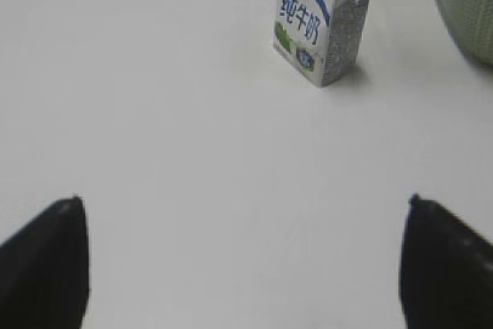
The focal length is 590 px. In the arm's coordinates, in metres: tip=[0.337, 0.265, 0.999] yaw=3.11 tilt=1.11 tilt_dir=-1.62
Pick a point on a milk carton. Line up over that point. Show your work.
Milk carton: pixel (319, 7)
Spot straight below the gripper: below the picture
Gap right in the picture ≈ 0.067 m
Gap up in the picture ≈ 0.288 m
Picture right, in the arm's axes = (cos(yaw), sin(yaw)) = (cos(3.11), sin(3.11)) = (-1.000, 0.032)
Picture up, in the arm's axes = (-sin(yaw), cos(yaw)) = (-0.032, -1.000)
Move = gap right · picture right + gap up · picture up = 0.067 · (-1.000, 0.032) + 0.288 · (-0.032, -1.000) = (-0.076, -0.286) m
New position = tip + move = (0.337, 0.265) + (-0.076, -0.286) = (0.261, -0.021) m
Length of the move = √((-0.076)² + (-0.286)²) = 0.296 m
Lined up before the move (within 0.02 m)? 0.296 ≥ 0.02, so no
